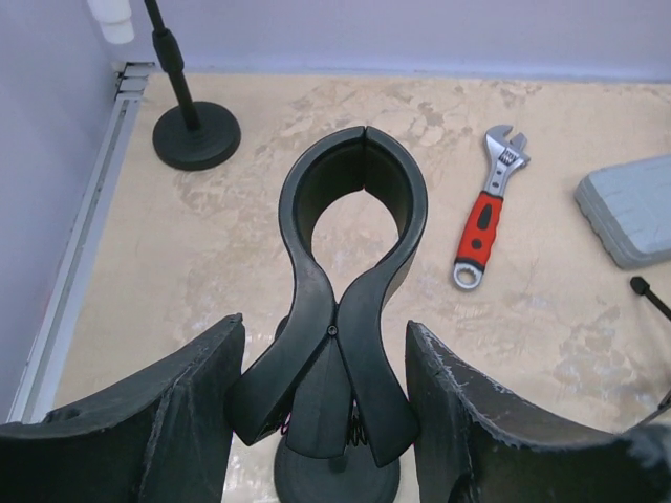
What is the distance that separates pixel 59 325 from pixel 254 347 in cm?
20.8

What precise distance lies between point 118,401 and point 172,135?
0.543 metres

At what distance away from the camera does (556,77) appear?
0.665m

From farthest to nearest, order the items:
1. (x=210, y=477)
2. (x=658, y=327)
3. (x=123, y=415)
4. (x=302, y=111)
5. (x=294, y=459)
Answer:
(x=302, y=111) → (x=658, y=327) → (x=294, y=459) → (x=210, y=477) → (x=123, y=415)

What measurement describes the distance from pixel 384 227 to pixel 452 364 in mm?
425

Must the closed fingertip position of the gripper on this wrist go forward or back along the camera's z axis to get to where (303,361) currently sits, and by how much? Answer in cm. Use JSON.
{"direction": "back", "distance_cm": 3.2}

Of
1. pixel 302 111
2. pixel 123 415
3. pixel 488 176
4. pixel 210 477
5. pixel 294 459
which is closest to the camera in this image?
pixel 123 415

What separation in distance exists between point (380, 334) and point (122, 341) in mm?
411

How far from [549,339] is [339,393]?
1.354 feet

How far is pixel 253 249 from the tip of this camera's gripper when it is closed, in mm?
372

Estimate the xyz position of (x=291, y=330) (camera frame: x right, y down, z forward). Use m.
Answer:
(-0.011, 0.021, 0.119)

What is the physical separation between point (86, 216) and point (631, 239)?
24.49 inches

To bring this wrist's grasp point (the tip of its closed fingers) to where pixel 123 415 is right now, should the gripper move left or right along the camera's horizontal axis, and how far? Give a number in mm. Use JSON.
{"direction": "left", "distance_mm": 30}

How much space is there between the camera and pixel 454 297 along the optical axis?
0.482m

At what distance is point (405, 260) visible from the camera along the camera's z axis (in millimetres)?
124

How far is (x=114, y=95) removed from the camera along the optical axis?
67.4 centimetres

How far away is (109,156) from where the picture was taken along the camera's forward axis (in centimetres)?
60.0

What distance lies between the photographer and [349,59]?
0.663 metres

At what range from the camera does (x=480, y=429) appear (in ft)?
0.219

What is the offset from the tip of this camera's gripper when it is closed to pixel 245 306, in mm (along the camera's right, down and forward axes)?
(-91, 32, 326)

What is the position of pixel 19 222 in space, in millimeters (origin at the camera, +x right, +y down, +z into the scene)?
(-333, -30, 482)

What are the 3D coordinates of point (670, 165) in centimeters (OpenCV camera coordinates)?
(39.8, -10.3, 51.6)

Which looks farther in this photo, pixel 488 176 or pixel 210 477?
pixel 488 176

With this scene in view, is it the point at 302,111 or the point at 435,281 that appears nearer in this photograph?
the point at 435,281

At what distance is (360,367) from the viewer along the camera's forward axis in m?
0.115

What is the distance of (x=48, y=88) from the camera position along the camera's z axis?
53.4cm
